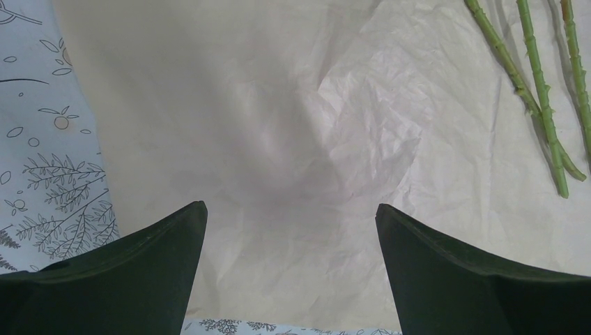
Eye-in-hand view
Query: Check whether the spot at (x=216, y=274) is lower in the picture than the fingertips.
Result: Yes.
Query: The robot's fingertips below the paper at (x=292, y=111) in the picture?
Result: Yes.
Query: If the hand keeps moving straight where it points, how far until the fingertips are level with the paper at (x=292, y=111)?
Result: 7.0 cm.
